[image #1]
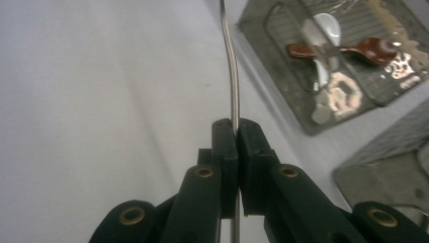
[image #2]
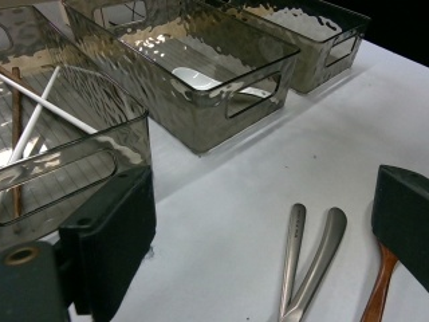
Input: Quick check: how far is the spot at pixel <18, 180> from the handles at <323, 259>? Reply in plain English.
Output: It's about 8.6 in.
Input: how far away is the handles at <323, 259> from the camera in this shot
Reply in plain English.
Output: It's 8.8 in away.
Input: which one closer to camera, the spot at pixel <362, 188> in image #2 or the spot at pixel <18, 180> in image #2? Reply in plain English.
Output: The spot at pixel <18, 180> in image #2 is closest.
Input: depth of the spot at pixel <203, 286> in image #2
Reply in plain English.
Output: It's 8.3 in away.
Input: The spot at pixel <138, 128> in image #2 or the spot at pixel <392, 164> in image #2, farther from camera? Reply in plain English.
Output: The spot at pixel <392, 164> in image #2, it's more distant.
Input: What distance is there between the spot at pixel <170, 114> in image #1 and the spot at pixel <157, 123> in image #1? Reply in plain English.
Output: I get 0.5 in.
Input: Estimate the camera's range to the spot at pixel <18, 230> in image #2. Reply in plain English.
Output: 8.2 in from the camera.
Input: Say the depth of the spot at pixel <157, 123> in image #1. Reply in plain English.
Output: About 7.2 in from the camera.
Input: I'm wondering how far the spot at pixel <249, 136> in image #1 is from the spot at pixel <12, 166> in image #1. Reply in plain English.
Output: approx 6.3 in
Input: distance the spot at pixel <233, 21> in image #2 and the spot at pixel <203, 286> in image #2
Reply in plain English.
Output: Somewhere around 12.6 in.
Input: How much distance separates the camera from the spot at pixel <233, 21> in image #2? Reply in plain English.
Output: 14.8 in from the camera.
